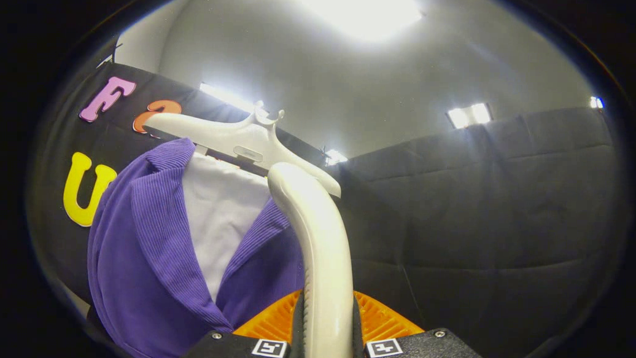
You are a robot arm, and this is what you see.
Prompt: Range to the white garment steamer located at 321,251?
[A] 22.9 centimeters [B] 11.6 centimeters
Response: [B]

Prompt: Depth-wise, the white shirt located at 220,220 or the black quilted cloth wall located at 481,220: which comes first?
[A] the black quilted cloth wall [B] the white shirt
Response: [B]

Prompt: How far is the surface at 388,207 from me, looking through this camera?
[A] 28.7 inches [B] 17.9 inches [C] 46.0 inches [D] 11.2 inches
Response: [A]

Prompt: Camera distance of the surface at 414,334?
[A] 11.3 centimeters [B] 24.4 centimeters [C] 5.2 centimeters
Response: [C]

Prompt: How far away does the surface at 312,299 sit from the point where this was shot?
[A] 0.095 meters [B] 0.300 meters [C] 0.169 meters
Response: [A]

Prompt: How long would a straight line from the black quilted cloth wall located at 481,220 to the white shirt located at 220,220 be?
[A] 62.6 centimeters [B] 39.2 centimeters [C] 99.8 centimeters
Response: [A]

